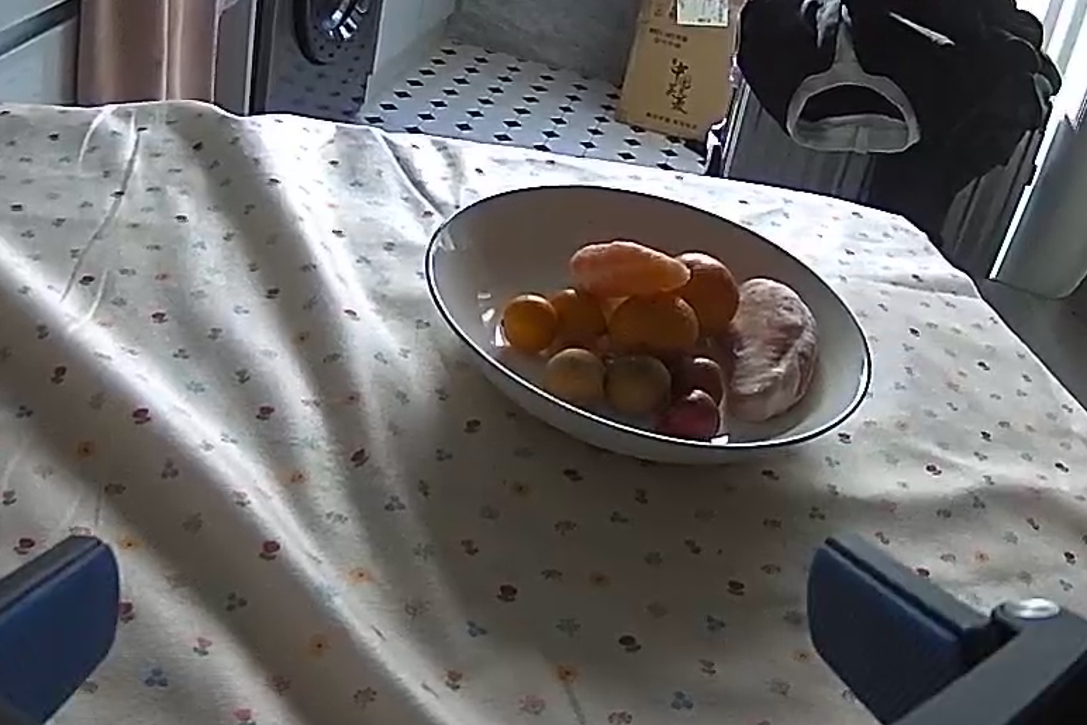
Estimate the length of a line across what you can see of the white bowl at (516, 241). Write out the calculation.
Physical span ≈ 20.4 cm
Opposite edges: (426, 262), (865, 391)
Span in pixels = sqrt((865 - 426)^2 + (391 - 262)^2) = 458 px
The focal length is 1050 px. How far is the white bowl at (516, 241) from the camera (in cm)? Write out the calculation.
Distance = focal length * physical span / span in pixels = 1050 * 20.4 / 458 = 46.8 cm
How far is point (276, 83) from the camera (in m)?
1.917
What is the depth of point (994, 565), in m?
0.397
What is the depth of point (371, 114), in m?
2.481
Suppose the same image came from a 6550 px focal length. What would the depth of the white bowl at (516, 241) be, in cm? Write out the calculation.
Distance = focal length * physical span / span in pixels = 6550 * 20.4 / 458 = 291.7 cm
